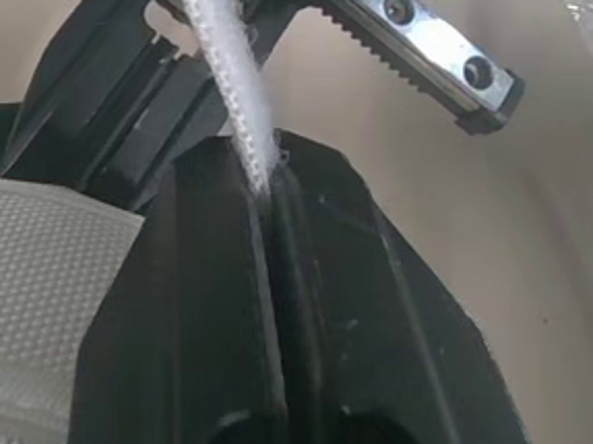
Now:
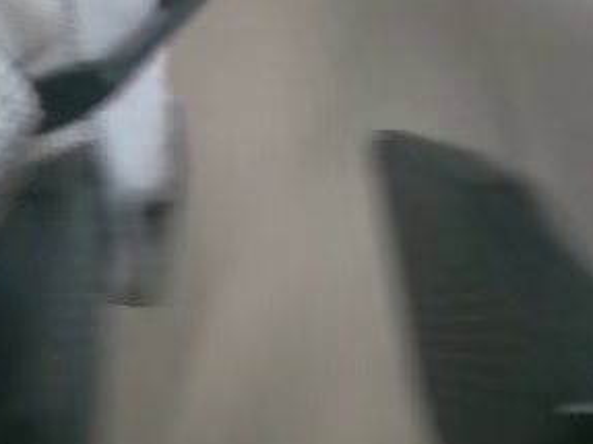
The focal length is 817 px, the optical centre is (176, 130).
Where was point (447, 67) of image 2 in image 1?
[483, 184]
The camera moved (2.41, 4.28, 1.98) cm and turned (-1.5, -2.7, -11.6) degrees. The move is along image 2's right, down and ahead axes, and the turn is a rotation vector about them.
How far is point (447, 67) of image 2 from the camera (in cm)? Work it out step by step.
In image 1: (483, 184)
Lens distortion: small
Corrected for the turn = (483, 184) rotated by (1.5, 2.7, 11.6) degrees = (511, 229)
Parallax in y = 229 - 67 = 162 px
Pixels from centre = 229 - 130 = 99 px
Depth = (focal length · move down - pixels from centre · move ahead) / parallax = (817 · 4.28 - 99 · 1.98) / 162 = (3496.76 - 196.02) / 162 = 3300.74 / 162 = 20.4 cm
